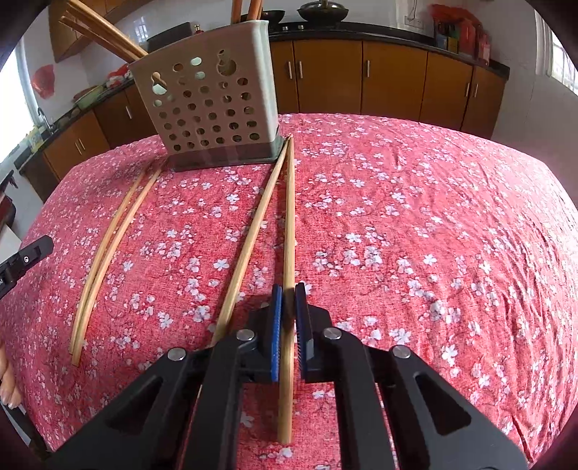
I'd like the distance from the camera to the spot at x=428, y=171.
0.202 metres
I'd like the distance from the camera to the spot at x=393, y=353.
0.064 metres
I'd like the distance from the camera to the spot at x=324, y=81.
1.062 metres
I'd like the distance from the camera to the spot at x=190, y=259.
0.157 metres
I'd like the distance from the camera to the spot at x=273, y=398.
0.096 metres
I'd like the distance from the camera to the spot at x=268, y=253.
0.155 metres
